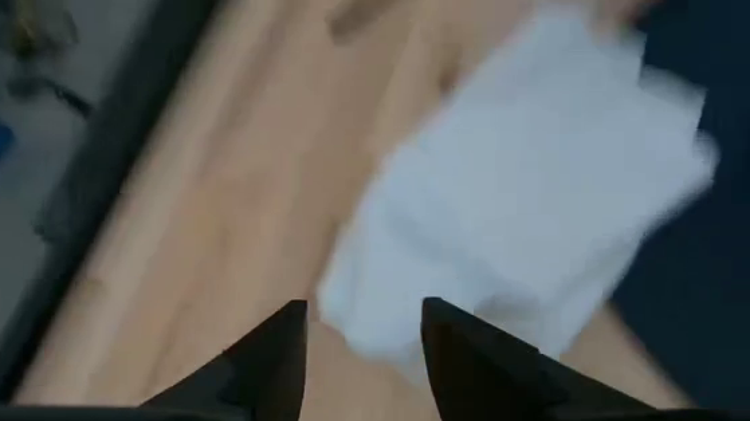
What distance along the pointing axis separates the jaws from the napkin seen at (525, 201) in mm?

145mm

The napkin seen at (525, 201) is to the right of the end effector, true?

Yep

